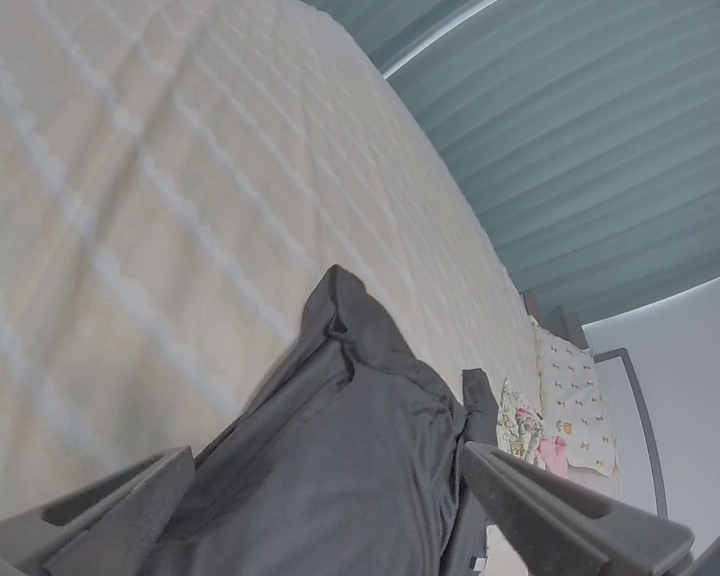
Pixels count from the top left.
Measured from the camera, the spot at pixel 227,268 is 21.0 centimetres away.
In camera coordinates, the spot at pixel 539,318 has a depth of 164.4 centimetres.
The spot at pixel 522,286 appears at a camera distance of 168.1 centimetres.
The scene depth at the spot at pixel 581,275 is 150.1 centimetres.
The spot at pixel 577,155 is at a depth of 117.5 centimetres.
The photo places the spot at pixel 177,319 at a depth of 16.6 centimetres.
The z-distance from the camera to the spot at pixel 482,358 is 59.7 centimetres.
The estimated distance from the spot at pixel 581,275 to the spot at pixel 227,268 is 189.9 centimetres.
